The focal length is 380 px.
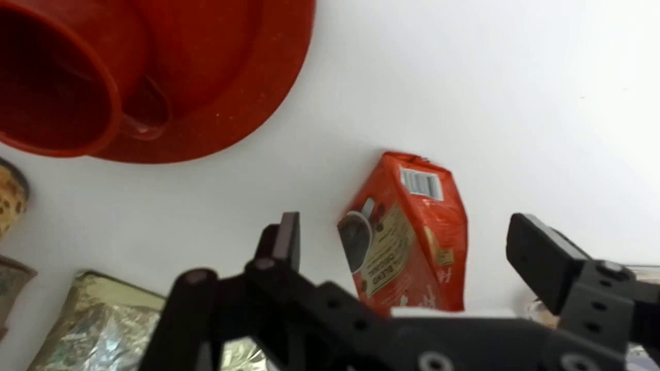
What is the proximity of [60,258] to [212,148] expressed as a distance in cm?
23.1

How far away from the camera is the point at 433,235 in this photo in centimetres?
25.8

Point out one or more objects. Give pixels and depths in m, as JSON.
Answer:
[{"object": "cup", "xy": [116, 47], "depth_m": 0.211}, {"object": "red plate", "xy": [274, 77], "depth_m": 0.274}, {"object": "orange packet", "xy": [410, 234], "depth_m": 0.266}]

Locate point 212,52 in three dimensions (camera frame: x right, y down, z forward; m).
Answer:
(-0.080, -0.091, 0.258)

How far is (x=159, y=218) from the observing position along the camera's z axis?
0.37 metres

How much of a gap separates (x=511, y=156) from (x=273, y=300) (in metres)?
0.30

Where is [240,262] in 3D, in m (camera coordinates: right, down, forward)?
(-0.099, 0.083, 0.414)

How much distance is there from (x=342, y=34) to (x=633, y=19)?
203 mm

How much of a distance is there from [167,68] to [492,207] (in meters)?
0.32

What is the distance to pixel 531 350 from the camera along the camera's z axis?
0.09 meters

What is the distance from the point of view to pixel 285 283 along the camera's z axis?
10.6cm

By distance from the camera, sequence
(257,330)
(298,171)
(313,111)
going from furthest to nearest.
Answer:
(298,171) > (313,111) > (257,330)

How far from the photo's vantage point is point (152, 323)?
42.5cm

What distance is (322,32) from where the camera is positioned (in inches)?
10.22

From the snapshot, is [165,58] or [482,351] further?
[165,58]

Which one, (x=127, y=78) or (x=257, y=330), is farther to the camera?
(x=127, y=78)

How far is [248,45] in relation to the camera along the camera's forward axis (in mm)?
260

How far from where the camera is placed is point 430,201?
0.936 ft
